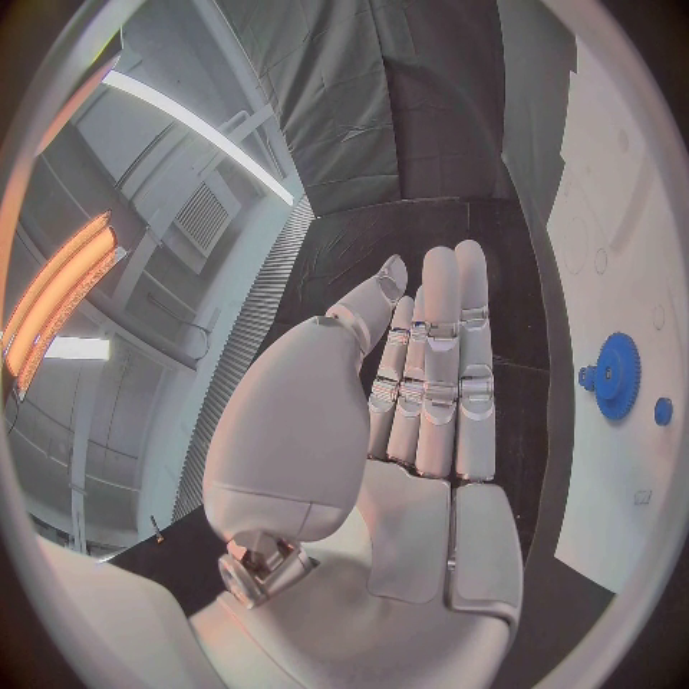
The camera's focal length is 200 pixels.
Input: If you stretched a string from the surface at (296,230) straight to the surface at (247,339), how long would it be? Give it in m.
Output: 0.837 meters.
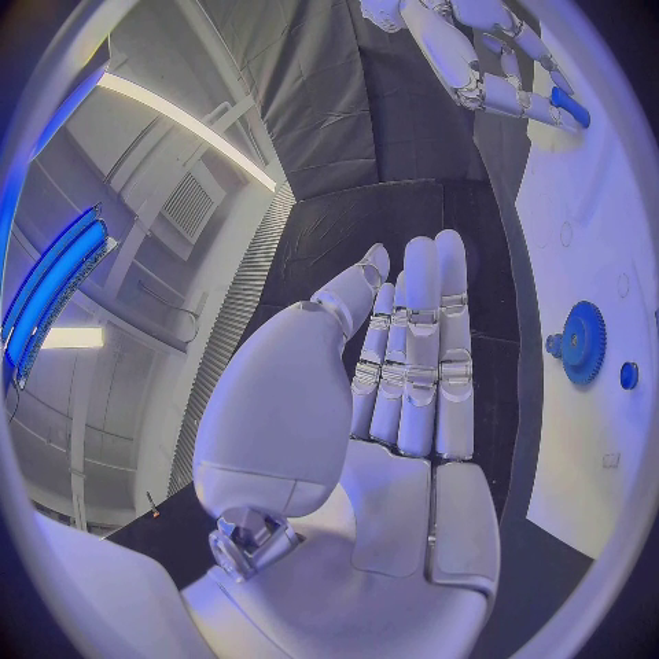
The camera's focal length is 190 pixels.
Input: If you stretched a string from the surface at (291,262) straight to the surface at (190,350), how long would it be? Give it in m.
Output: 1.266 meters.
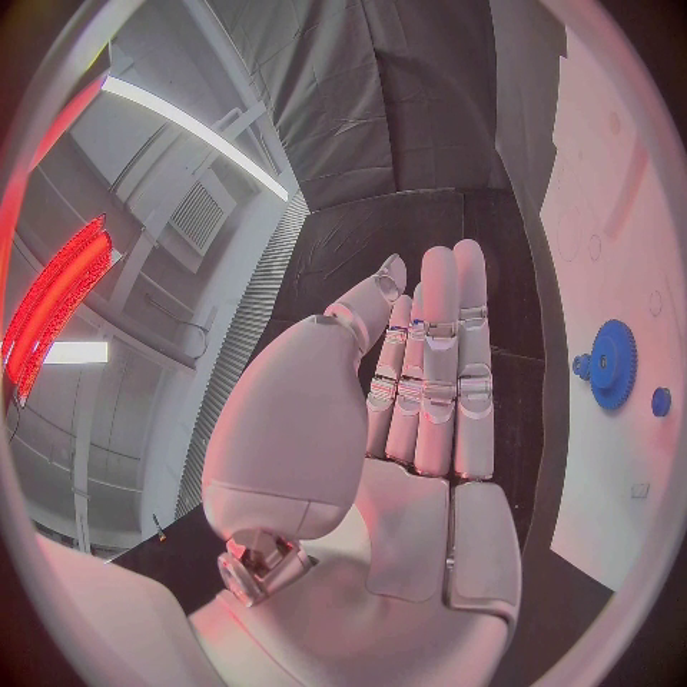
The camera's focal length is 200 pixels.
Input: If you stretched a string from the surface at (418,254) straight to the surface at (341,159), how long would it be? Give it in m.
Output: 0.718 meters.
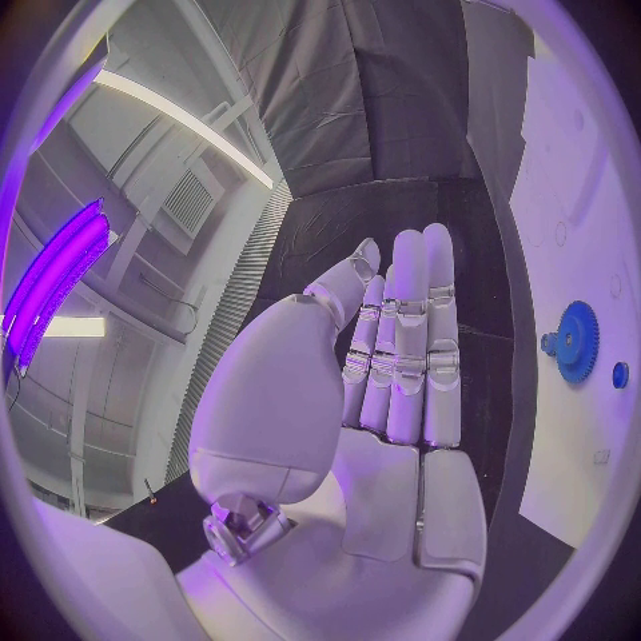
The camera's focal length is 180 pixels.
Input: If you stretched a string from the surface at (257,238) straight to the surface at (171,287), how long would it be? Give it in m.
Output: 1.125 meters.
